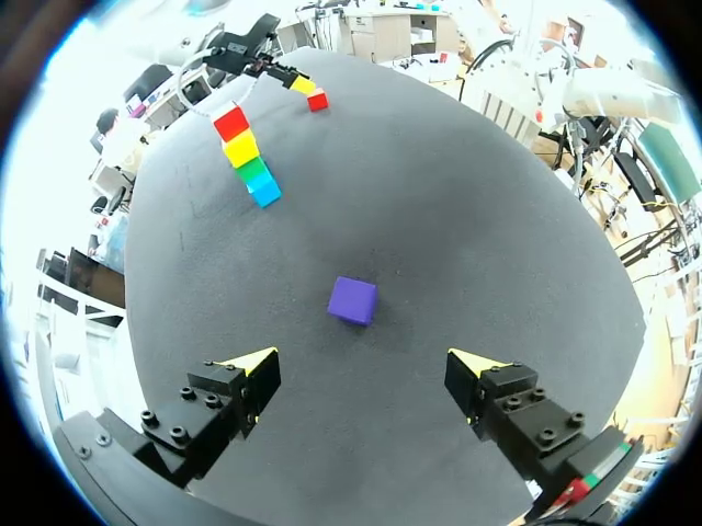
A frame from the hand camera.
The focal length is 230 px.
Set the gripper width for the purple cube: how wide is it (centimeters)? 3.4
